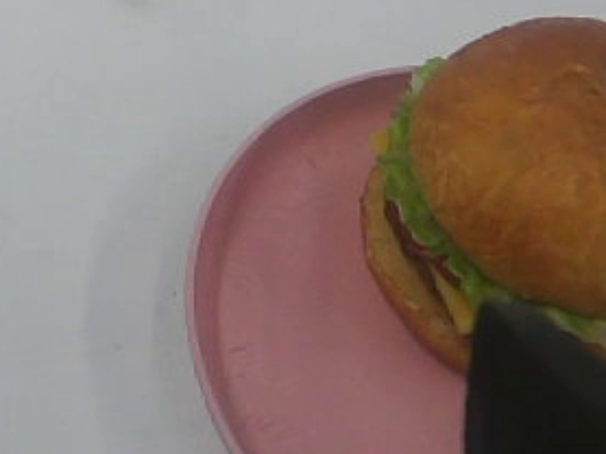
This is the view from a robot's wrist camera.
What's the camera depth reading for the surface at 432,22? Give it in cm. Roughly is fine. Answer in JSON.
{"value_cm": 49}

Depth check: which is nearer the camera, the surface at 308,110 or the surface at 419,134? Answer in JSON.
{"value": "surface at 419,134"}

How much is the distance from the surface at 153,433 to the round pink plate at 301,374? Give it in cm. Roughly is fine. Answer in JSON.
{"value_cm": 5}

